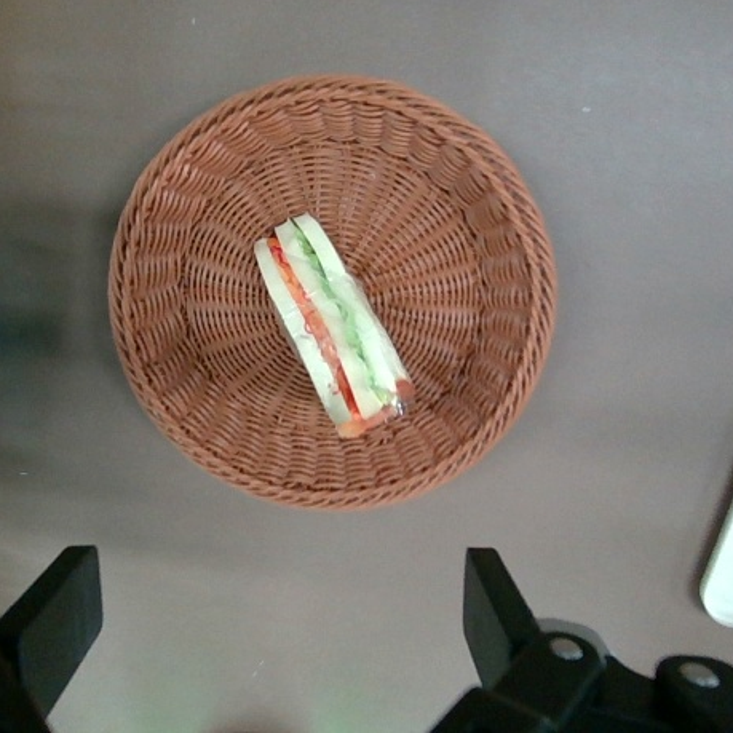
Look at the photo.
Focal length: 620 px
Point to the basket. (162, 208)
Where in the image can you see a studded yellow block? Can't see any studded yellow block.
is there a sandwich here
Yes or no? Yes.
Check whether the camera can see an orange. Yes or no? No.
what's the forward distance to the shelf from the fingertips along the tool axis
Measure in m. Shelf not found.
